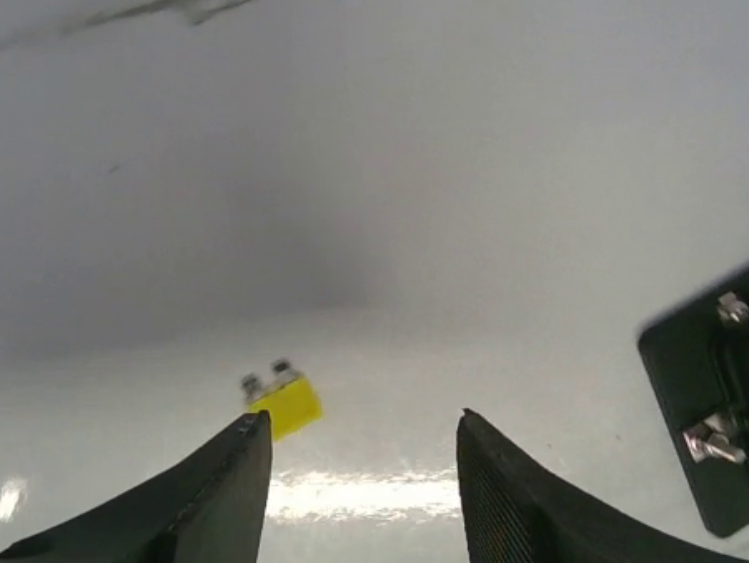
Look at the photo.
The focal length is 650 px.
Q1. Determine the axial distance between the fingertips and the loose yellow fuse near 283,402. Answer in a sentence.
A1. Moving straight along its axis, the tool tip reaches the level of the loose yellow fuse near 283,402 after 2.4 centimetres.

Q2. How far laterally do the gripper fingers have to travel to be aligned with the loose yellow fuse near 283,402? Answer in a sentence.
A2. The left/right displacement of the loose yellow fuse near 283,402 relative to the tool tip is 1.6 centimetres to the left.

